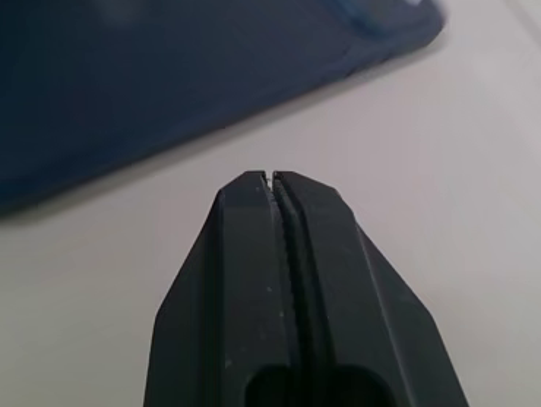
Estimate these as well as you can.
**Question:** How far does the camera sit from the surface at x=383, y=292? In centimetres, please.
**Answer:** 7.0 centimetres.

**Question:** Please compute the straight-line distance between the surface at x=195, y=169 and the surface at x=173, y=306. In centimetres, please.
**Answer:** 8.3 centimetres.

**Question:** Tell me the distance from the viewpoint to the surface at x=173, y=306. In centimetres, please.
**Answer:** 6.9 centimetres.

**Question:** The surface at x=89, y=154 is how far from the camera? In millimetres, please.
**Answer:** 129 millimetres.

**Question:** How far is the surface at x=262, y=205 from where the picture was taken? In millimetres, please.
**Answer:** 79 millimetres.

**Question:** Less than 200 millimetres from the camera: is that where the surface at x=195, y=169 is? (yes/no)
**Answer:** Yes.

